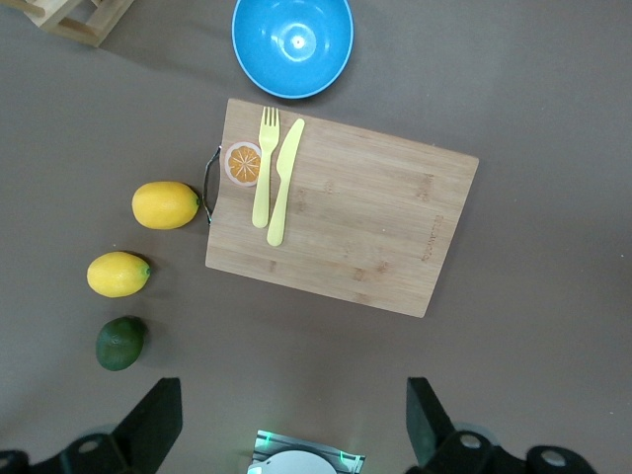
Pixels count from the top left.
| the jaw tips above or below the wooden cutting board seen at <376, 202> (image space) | below |
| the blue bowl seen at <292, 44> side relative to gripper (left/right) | left |
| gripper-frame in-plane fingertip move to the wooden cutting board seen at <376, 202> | right 9 cm, up 8 cm |
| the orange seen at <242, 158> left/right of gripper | left |
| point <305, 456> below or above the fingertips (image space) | below |
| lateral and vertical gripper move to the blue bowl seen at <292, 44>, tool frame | left 2 cm, up 27 cm |
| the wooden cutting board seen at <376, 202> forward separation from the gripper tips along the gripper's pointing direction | 36 cm |
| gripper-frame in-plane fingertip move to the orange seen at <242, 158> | left 9 cm, up 14 cm |
